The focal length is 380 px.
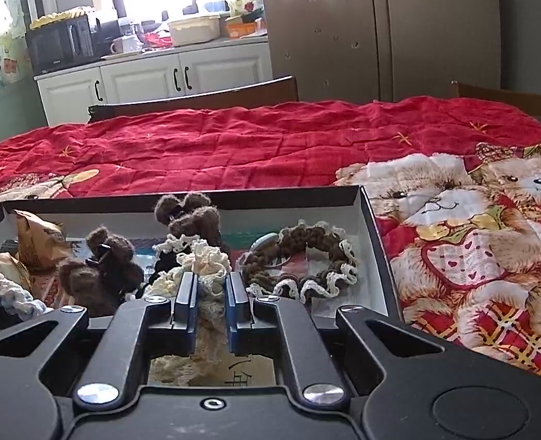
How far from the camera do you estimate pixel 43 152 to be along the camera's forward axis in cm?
52.0

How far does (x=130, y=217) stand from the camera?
0.288 metres

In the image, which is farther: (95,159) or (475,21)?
(475,21)

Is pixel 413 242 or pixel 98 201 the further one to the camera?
pixel 98 201

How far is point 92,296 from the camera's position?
0.627 feet

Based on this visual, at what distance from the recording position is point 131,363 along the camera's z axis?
2.51 inches

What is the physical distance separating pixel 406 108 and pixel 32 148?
60.8cm

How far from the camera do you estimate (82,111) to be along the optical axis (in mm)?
1857

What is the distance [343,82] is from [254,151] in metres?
1.011

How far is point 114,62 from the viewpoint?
169.7 centimetres

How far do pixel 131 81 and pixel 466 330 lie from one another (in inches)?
74.77

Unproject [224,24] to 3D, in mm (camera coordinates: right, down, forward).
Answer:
(-209, -979, 1745)

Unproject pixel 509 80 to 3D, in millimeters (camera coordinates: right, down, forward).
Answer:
(978, -516, 1249)

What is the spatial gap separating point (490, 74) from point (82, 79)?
75.97 inches

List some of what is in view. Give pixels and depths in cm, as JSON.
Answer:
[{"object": "brown-and-cream scrunchie", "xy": [302, 258], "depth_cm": 25.3}, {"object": "shallow black box", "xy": [377, 245], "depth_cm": 21.5}, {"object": "cream crocheted scrunchie", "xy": [202, 266], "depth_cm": 14.1}]

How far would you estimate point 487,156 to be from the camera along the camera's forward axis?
1.208 feet

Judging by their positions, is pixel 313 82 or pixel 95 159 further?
pixel 313 82

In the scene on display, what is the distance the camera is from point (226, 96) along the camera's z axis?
30.24 inches
